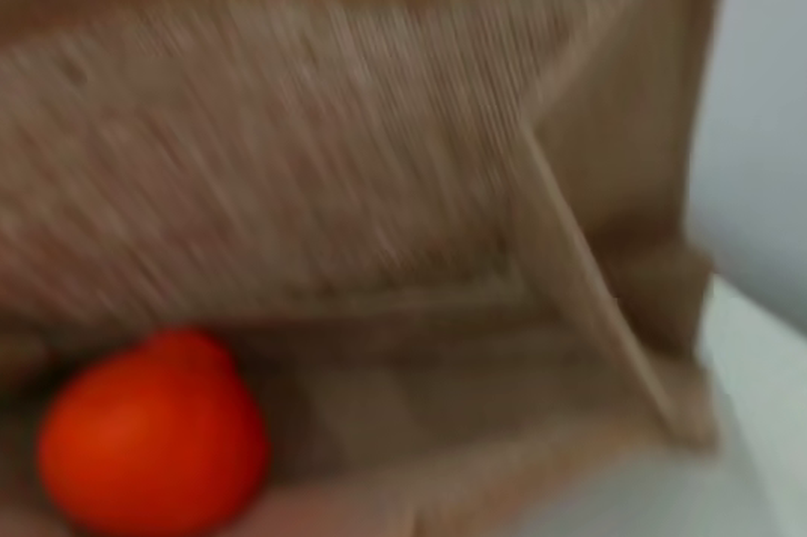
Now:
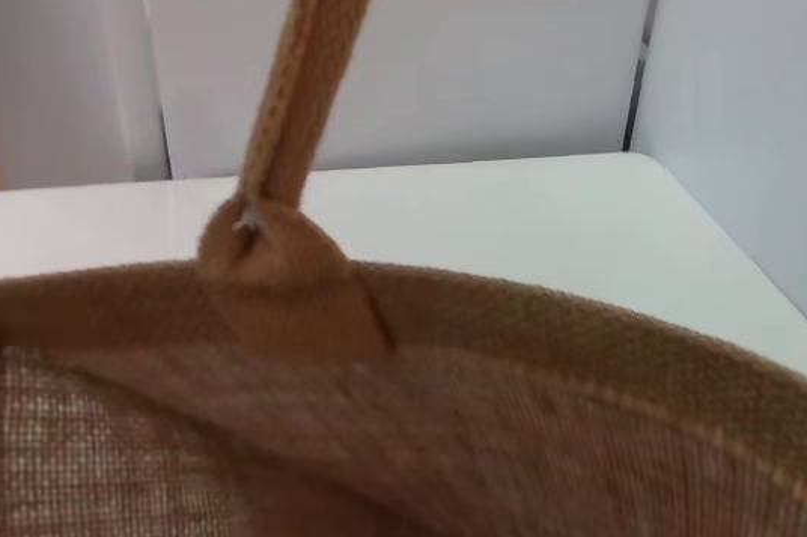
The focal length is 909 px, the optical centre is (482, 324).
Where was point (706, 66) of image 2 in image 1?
out of view
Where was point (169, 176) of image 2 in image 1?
out of view
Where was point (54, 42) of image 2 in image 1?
out of view
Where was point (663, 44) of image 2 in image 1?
out of view
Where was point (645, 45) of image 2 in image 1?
out of view
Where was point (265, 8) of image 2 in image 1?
out of view
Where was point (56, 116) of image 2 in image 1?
out of view
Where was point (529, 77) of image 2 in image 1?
out of view
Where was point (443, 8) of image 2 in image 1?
out of view
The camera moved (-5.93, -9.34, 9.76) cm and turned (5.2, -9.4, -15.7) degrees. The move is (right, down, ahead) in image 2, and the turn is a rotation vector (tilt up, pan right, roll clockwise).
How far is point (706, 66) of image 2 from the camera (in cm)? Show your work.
Same point in image 1: out of view, so can't triangulate
Estimated depth ≈ 69.0 cm
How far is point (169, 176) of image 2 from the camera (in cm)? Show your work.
Same point in image 1: out of view, so can't triangulate
Estimated depth ≈ 73.3 cm
